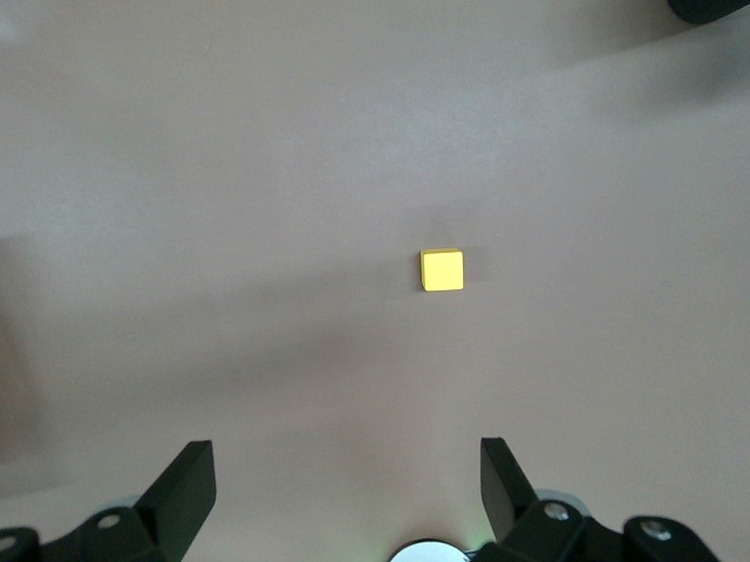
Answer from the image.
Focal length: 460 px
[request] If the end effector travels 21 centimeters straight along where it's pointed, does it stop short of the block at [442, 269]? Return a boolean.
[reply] True
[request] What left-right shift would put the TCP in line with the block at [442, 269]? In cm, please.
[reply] Right by 9.8 centimeters
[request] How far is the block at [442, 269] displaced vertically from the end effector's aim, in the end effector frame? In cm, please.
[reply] Up by 2.7 centimeters
